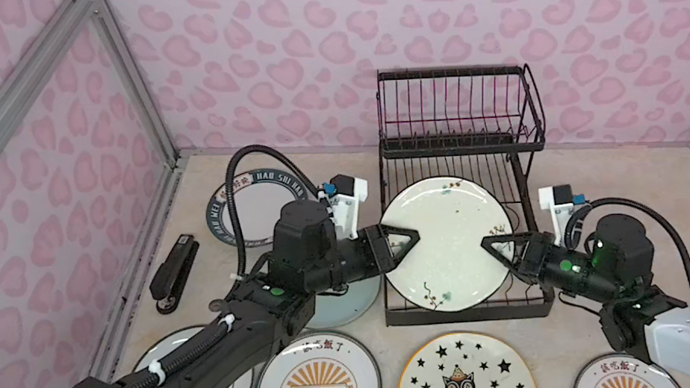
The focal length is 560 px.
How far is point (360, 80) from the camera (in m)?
1.131
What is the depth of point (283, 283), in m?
0.674
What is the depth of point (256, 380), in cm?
87.9
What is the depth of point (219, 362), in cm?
52.4
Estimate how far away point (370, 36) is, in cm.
105.8
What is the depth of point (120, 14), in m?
1.010
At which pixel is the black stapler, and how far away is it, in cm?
(167, 286), 96.9 cm
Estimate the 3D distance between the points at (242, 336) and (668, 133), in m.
1.058
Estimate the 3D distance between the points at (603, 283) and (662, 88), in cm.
61.4
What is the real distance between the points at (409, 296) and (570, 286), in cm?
21.8
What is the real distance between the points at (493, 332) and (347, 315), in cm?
25.0
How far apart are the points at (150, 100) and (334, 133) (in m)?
0.380
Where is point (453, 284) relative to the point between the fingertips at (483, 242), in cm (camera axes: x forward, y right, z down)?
-2.5, -4.6, 5.7
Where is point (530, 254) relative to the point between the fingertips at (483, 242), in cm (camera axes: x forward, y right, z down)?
-5.3, 5.7, 1.1
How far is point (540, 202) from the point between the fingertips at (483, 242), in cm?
10.1
